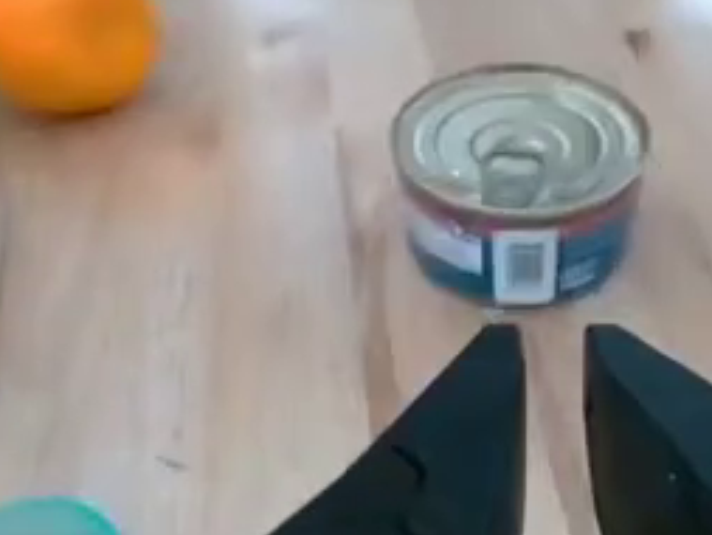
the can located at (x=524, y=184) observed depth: 28.4 centimetres
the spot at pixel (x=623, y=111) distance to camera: 30.4 centimetres
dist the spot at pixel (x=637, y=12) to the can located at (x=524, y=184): 20.9 centimetres
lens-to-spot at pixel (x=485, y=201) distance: 27.9 centimetres
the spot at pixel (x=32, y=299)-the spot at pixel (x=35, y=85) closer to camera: the spot at pixel (x=32, y=299)
